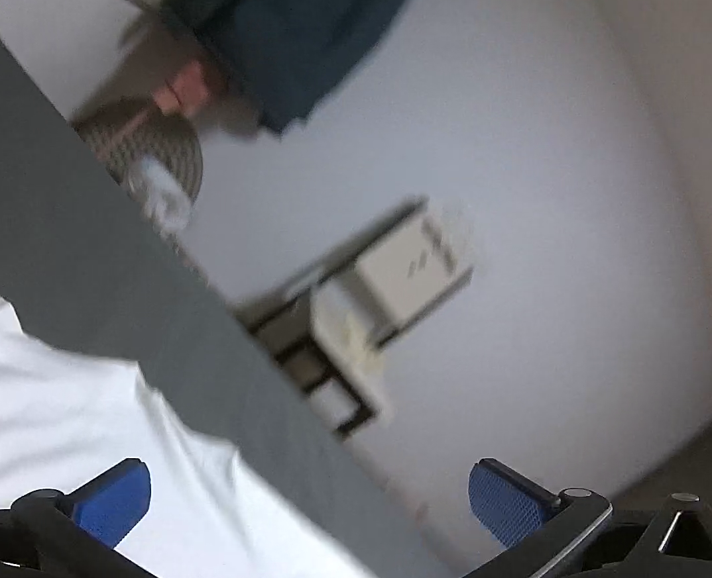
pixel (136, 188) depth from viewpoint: 4.3 ft
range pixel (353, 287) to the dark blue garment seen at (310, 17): 3.2 ft
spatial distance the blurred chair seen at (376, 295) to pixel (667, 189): 4.7 ft
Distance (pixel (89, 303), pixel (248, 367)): 0.9 ft
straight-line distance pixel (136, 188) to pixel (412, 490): 5.8 ft
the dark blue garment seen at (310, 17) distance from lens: 3.7 ft
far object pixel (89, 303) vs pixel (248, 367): pixel (248, 367)
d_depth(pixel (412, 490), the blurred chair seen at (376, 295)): 1.2 ft
